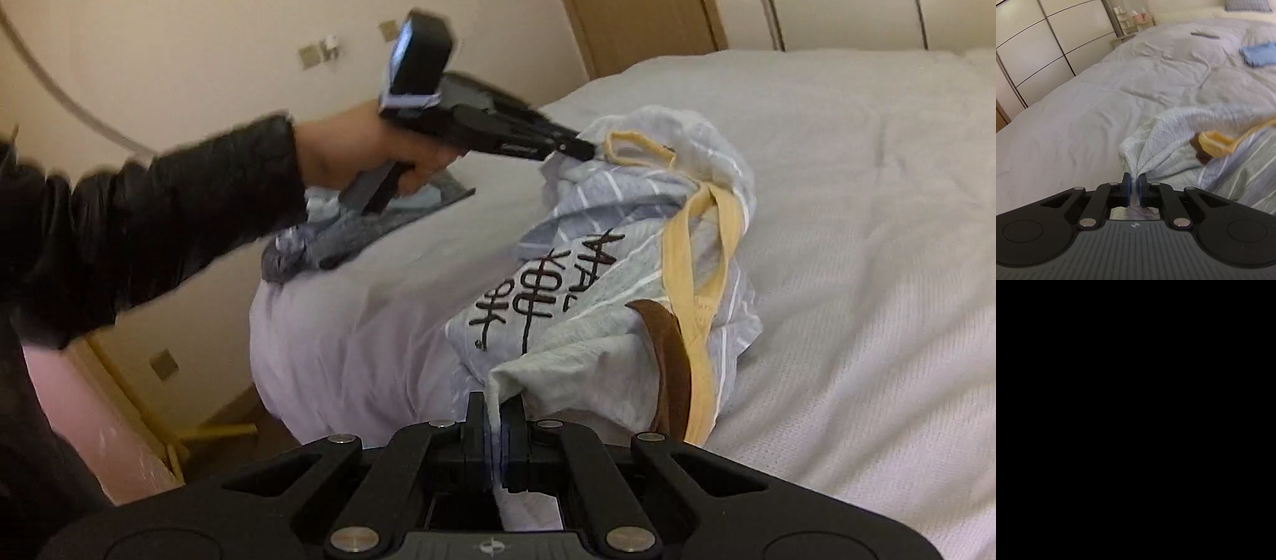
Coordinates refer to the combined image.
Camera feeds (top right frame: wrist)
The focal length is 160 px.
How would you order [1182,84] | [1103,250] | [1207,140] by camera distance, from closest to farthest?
[1103,250]
[1207,140]
[1182,84]

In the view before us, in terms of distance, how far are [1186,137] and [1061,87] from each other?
3.584 feet

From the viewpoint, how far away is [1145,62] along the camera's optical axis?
2.368 feet

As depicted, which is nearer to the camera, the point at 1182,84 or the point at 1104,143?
the point at 1104,143

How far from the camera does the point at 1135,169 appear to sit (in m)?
0.15

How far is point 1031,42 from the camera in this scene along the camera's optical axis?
1.55m

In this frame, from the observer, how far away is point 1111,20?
83.35 inches

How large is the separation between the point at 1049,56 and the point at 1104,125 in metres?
2.13

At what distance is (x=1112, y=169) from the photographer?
296 millimetres

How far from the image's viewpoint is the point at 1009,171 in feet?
1.42

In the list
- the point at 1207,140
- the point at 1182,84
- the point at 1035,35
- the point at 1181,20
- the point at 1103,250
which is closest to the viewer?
the point at 1103,250

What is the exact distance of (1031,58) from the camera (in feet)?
5.46

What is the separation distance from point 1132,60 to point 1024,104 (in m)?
1.85

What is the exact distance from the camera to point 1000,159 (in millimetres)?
528

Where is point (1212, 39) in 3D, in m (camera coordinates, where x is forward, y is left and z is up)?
(0.589, -0.360, 0.475)

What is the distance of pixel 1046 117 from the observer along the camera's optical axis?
660mm

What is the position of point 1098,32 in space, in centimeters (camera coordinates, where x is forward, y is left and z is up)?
(206.3, 58.3, 168.1)

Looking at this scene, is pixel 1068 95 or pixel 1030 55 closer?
pixel 1068 95

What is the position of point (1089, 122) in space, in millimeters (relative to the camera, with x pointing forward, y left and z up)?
(467, 139, 52)

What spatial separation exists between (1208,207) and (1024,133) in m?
0.78

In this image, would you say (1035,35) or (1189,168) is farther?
(1035,35)

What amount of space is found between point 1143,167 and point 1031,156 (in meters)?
0.46
